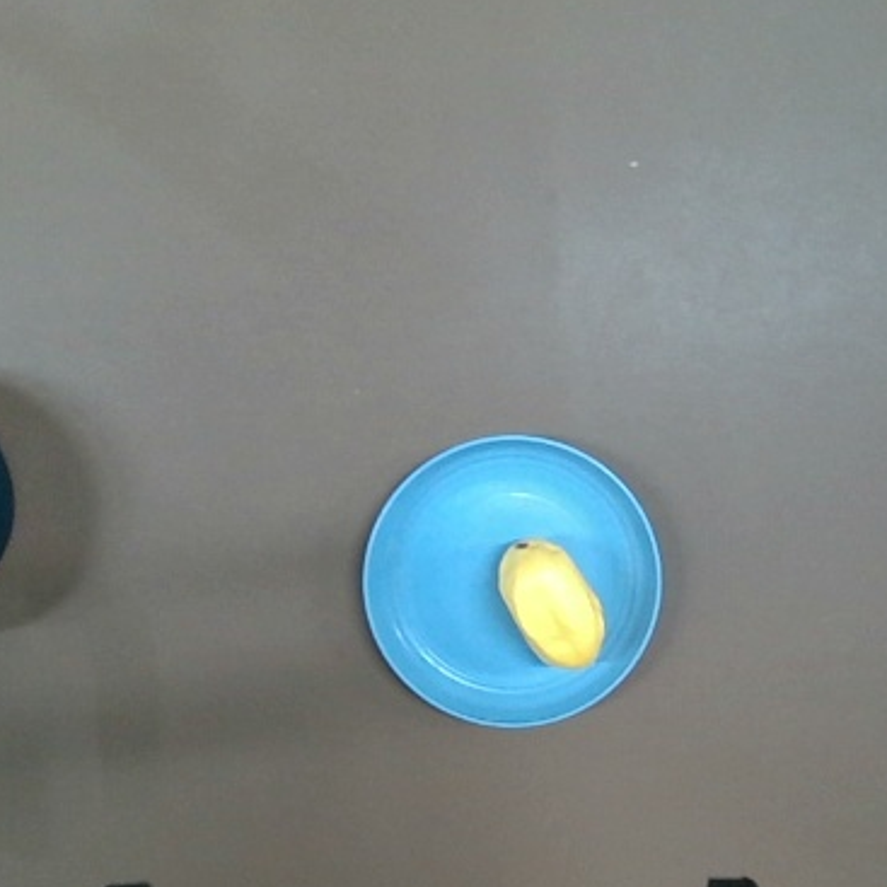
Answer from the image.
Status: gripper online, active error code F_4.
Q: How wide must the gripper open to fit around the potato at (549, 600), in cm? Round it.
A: 5 centimeters
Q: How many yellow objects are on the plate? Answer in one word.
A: One
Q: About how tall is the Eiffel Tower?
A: About 330 metres
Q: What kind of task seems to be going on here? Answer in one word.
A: Pick-and-place
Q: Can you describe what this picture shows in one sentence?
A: A yellow, peeled-potato-like object sits on a round blue plate on a plain grayish-brown surface, with the edge of a dark blue object at the left.
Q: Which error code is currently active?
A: Error code F_4
